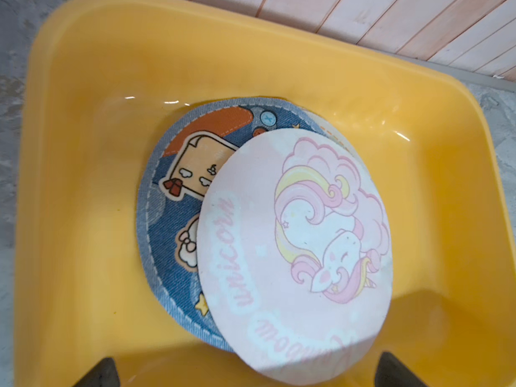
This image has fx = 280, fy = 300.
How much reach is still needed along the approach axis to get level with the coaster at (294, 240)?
That'd be 11.1 cm.
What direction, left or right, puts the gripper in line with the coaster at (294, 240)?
Easy: right.
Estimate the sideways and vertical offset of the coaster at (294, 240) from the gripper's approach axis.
Move the gripper 3.4 cm right and 2.6 cm down.
